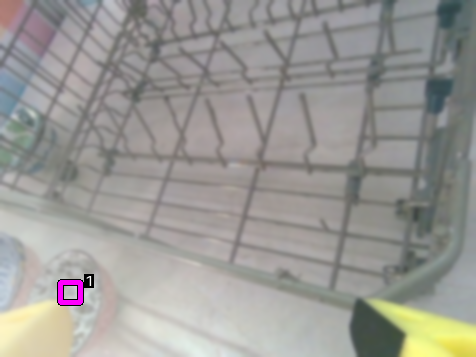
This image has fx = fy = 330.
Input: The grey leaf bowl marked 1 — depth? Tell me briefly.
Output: In camera coordinates, the grey leaf bowl marked 1 has a depth of 383mm.
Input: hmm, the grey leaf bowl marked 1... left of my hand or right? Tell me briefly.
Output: To grasp the grey leaf bowl marked 1, the jaws have to slide left.
